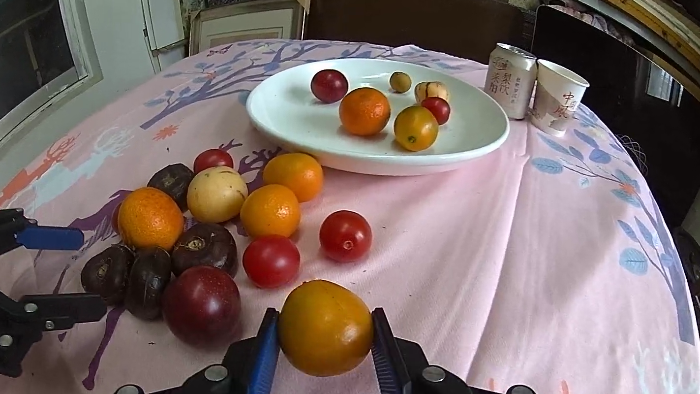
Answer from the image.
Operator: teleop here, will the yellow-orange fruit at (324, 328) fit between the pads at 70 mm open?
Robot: Yes.
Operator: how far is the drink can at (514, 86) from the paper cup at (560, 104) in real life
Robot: 62 mm.
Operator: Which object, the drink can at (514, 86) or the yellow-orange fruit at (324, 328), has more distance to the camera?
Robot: The drink can.
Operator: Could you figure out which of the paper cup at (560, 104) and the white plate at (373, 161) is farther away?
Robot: The paper cup.
